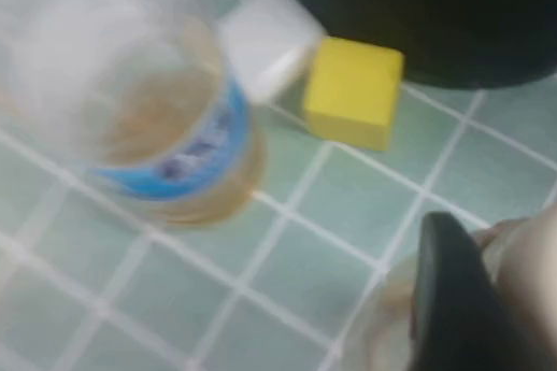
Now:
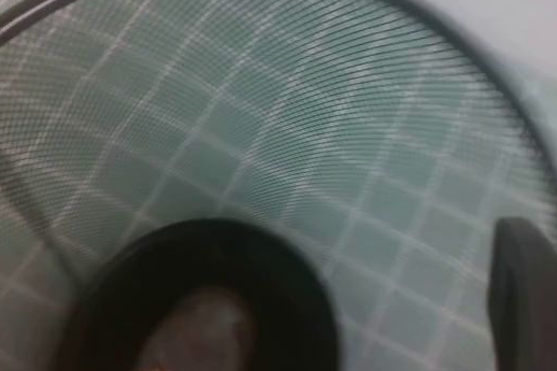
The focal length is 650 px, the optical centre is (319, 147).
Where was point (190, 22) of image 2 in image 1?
out of view
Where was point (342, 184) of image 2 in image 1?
out of view
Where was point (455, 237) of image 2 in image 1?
out of view
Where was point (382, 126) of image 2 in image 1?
out of view
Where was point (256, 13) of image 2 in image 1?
out of view
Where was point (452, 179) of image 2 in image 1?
out of view
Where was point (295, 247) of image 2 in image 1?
out of view
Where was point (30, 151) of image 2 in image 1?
out of view
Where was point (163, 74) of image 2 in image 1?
out of view
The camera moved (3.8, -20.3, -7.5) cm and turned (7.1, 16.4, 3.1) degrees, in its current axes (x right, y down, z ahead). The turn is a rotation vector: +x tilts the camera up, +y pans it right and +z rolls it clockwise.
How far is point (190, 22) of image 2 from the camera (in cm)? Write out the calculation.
Match in image 1: out of view, so can't triangulate
Estimated depth: about 56.7 cm
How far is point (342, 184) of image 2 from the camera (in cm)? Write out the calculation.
Match in image 1: out of view, so can't triangulate
Estimated depth: about 52.5 cm
